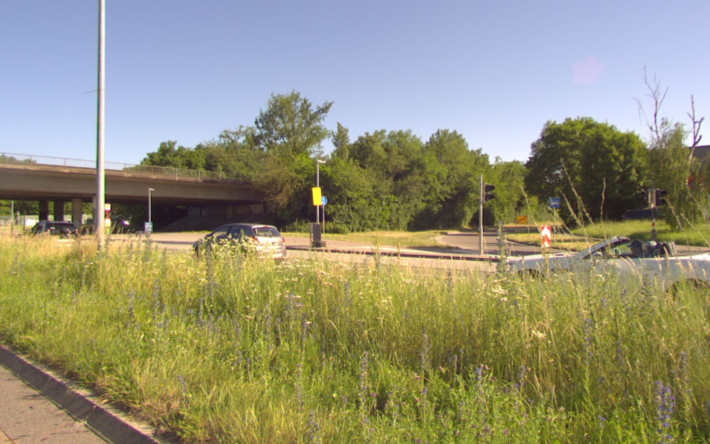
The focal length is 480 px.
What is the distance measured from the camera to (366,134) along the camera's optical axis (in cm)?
7071

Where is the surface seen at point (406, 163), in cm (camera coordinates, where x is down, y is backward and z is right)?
(-752, -6347, 685)

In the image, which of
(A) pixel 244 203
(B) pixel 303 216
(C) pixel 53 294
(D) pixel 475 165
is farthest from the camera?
(D) pixel 475 165

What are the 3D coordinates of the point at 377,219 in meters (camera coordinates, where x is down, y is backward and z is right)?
(-0.32, -57.94, 2.64)

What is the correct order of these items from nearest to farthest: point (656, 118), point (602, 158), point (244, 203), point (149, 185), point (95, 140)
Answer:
point (95, 140), point (656, 118), point (602, 158), point (149, 185), point (244, 203)

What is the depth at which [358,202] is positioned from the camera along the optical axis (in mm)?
56451

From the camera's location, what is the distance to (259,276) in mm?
6993

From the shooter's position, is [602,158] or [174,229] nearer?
[602,158]

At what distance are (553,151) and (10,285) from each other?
60.3 metres

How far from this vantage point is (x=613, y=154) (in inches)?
1829

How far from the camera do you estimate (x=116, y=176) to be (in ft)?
160

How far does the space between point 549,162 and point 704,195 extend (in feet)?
93.6

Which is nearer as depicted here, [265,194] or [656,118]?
[656,118]

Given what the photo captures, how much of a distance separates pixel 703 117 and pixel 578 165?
27.8 m

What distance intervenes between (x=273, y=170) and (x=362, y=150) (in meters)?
17.7

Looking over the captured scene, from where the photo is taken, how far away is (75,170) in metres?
46.8

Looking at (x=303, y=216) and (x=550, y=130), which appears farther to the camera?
(x=550, y=130)

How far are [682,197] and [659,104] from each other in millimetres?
5979

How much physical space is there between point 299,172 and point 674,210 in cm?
3751

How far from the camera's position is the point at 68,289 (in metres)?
7.49

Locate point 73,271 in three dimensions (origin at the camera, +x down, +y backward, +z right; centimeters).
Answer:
(86, -866, -506)

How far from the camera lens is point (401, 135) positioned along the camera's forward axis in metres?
68.9

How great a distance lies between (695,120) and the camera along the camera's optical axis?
3185 centimetres
